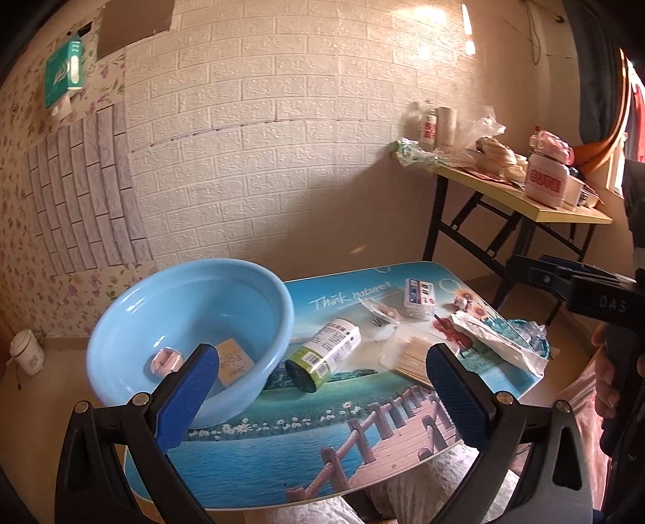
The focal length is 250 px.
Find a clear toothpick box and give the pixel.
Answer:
(411, 355)

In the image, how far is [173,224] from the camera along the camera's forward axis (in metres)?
0.715

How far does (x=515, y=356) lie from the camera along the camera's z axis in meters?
0.256

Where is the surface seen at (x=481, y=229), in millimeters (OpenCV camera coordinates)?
(801, -220, 1051)

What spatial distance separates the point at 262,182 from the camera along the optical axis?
73.1 centimetres

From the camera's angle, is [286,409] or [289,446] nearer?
[289,446]

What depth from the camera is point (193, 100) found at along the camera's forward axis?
20.71 inches

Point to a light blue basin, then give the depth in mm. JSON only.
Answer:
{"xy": [194, 319], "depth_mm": 336}

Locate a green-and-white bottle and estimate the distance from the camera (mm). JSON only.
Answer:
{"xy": [323, 353], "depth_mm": 256}

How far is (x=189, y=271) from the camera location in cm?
32.5

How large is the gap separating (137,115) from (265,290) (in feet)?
2.414

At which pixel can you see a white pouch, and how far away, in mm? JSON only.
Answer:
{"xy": [496, 339], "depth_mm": 284}

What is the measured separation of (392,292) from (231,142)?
620mm

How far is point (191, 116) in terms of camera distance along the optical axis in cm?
55.2

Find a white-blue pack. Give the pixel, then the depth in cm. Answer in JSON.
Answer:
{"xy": [419, 298], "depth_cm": 36.4}

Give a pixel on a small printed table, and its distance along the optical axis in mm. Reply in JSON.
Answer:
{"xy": [306, 452], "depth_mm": 198}

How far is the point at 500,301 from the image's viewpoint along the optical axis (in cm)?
57.5

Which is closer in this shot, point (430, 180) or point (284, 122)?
point (284, 122)

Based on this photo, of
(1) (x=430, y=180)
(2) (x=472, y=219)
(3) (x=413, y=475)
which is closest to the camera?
(3) (x=413, y=475)

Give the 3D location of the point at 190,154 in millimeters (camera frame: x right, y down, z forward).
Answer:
(-402, -362, 618)

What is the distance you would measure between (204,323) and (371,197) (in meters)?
0.715

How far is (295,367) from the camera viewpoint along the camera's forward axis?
0.803 ft

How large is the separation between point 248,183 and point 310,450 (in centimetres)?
72.8
